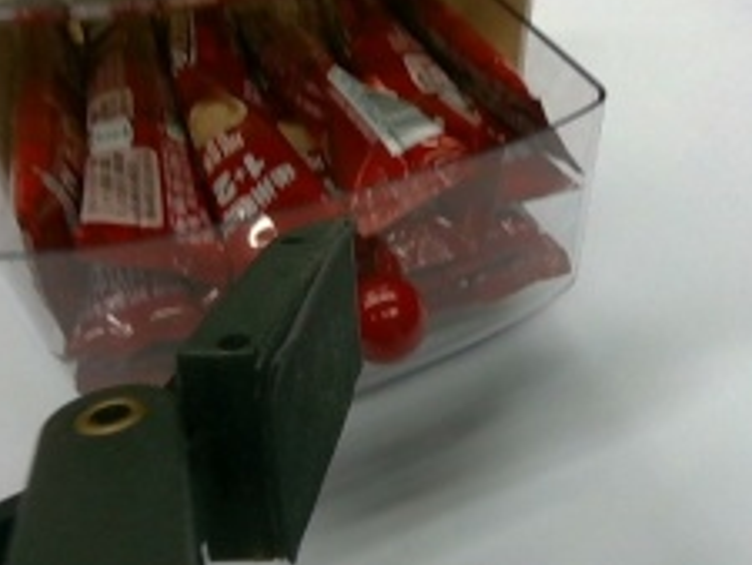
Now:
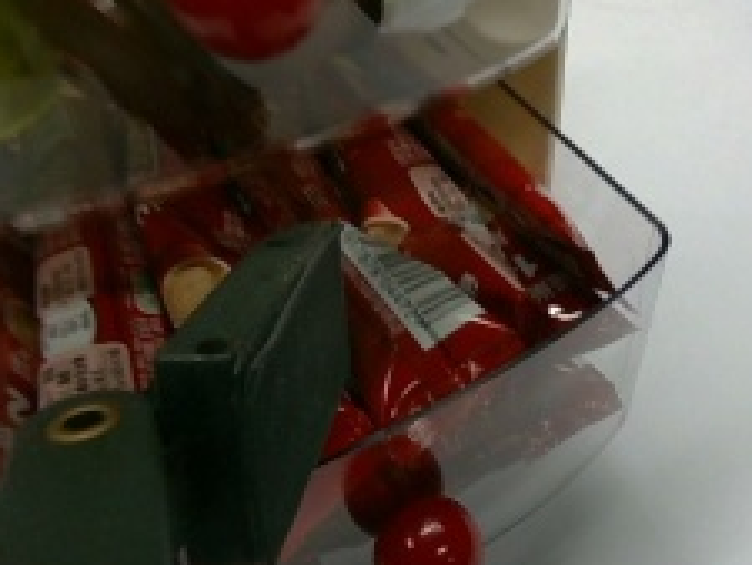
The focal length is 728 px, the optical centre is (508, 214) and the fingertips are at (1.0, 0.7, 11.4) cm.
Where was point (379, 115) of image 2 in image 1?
out of view
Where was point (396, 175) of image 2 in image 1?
[392, 60]
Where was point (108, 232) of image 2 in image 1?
[148, 80]
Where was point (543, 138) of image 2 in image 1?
[517, 32]
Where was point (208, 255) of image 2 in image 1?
[229, 96]
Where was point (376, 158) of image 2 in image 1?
[376, 46]
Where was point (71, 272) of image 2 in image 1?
[116, 104]
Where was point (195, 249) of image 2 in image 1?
[218, 91]
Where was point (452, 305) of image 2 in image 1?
[419, 126]
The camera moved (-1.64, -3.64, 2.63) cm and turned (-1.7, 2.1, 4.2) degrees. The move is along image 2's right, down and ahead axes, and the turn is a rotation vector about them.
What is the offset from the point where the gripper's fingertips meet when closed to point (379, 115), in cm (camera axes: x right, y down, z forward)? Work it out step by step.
Match in image 1: out of view, so can't triangulate
Estimated depth ≈ 12.2 cm
Right of the camera = (x - centre x) * depth / focal length = (379 - 508) * 12.2 / 728 = -2.2 cm
Down from the camera = (y - centre y) * depth / focal length = (115 - 214) * 12.2 / 728 = -1.7 cm
From the fingertips = (right, down, depth) - fingertips = (-2.2, -1.7, 12.2) - (1.0, 0.7, 11.4) = (-3.2, -2.4, 0.8) cm
Is that point where the fingertips would close? no
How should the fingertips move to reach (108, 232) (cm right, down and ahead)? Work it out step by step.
Match in image 1: (148, 80)
Lens distortion: small
With the camera's turn undone = (148, 80) rotated by (1.7, -2.1, -4.2) degrees = (102, 83)
Disparity in y = 83 - 232 = -149 px
Pixels from centre = 83 - 214 = -131 px
Depth = (focal length * move down - pixels from centre * move ahead) / disparity = (728 * (-3.64) - (-131) * 2.63) / (-149) = (-2649.92 - (-344.53)) / (-149) = -2305.39 / (-149) = 15.5 cm
Right of the camera = (x - centre x) * depth / focal length = (108 - 508) * 15.5 / 728 = -8.5 cm
Down from the camera = (y - centre y) * depth / focal length = (232 - 214) * 15.5 / 728 = 0.4 cm
From the fingertips = (right, down, depth) - fingertips = (-8.5, 0.4, 15.5) - (1.0, 0.7, 11.4) = (-9.5, -0.3, 4.1) cm
Is that point where the fingertips would close? no
